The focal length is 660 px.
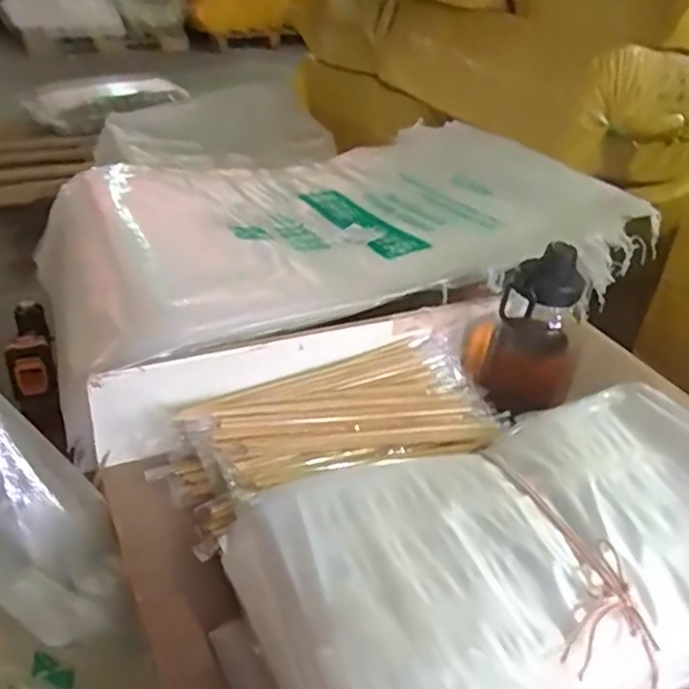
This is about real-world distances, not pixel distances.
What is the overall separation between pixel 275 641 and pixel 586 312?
27.63 inches

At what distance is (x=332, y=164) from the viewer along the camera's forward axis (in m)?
1.083

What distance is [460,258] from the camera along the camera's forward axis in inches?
30.80

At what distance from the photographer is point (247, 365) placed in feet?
2.116

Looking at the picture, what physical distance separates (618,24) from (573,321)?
0.980 meters

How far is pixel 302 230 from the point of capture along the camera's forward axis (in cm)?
83.6

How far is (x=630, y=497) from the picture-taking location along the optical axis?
1.714 ft

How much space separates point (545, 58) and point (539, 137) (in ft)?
0.589

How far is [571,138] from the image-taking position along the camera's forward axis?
1.225 meters

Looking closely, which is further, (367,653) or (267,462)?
(267,462)

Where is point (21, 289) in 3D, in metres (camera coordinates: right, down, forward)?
(-0.841, -0.144, 1.729)

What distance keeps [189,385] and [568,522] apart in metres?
0.352

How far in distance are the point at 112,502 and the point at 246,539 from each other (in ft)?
0.612

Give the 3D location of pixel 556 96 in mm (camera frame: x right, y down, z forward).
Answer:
(496, -579, 1553)

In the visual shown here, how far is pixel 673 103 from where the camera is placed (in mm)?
1251

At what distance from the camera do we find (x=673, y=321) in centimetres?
112.3

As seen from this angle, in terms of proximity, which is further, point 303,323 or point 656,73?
point 656,73

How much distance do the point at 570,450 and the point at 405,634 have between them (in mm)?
251

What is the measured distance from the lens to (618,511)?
510 mm

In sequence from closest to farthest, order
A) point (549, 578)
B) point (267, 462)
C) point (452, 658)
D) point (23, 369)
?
1. point (452, 658)
2. point (549, 578)
3. point (267, 462)
4. point (23, 369)

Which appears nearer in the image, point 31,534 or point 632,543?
point 632,543

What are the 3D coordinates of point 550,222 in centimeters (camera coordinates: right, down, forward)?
(25.5, -15.1, 82.3)

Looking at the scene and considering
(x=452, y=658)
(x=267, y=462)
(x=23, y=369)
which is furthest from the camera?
(x=23, y=369)
